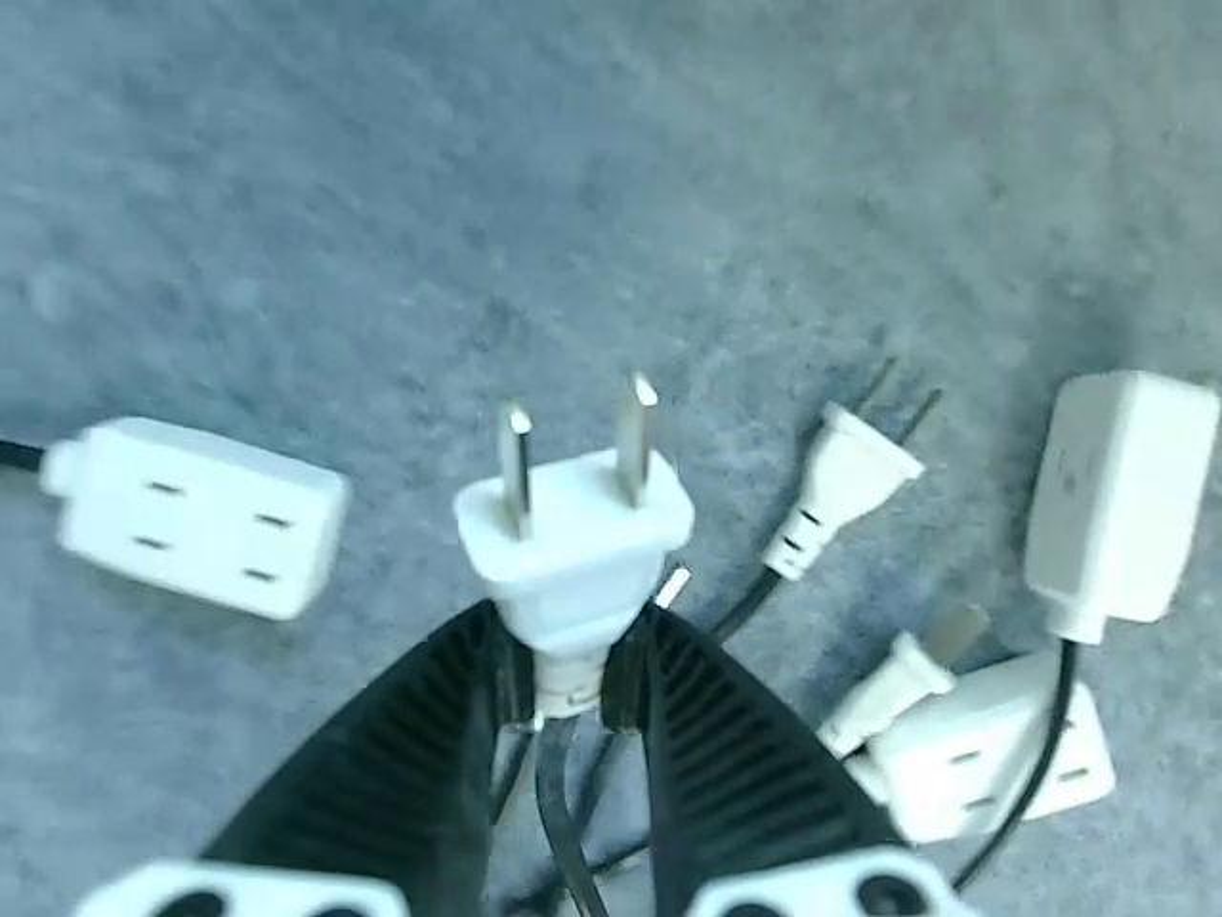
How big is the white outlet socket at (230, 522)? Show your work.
True size ~ 5.8 cm
Opposite edges: (43, 468), (335, 553)
Apparent size = sqrt((335 - 43)**2 + (553 - 468)**2) = 304 px
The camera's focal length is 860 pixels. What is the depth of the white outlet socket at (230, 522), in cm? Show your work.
Distance from the camera = focal length * true size / apparent size = 860 * 5.8 / 304 = 16.4 cm
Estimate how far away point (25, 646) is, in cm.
19.2
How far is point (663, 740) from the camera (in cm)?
9.9
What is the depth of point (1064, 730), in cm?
19.0
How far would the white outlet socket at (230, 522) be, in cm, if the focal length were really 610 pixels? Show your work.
Distance from the camera = focal length * true size / apparent size = 610 * 5.8 / 304 = 11.6 cm
